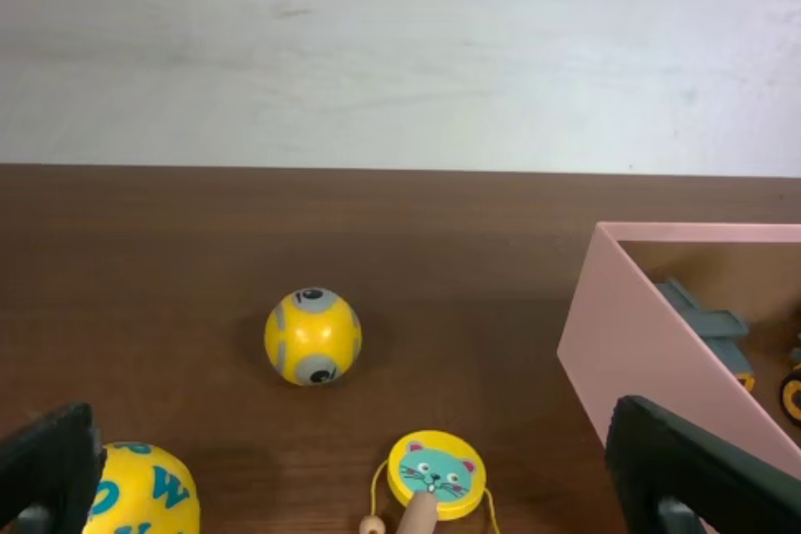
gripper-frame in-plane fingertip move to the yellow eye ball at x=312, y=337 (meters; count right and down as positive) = -0.026, 0.112
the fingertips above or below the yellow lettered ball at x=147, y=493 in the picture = above
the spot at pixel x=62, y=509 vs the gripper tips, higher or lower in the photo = lower
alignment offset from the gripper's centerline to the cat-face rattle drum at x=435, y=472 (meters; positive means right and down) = 0.039, 0.153
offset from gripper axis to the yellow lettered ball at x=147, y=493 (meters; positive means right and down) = -0.083, 0.109
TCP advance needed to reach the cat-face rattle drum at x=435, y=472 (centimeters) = 12.1
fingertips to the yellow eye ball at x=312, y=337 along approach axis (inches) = 7.0
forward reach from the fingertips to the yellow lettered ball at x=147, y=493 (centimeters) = 7.2
